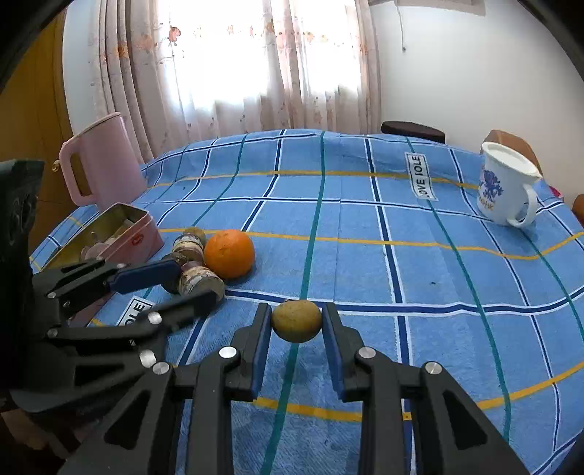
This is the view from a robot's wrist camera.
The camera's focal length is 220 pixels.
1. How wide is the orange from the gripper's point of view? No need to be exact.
4 cm, roughly.
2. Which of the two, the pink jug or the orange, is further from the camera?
That's the pink jug.
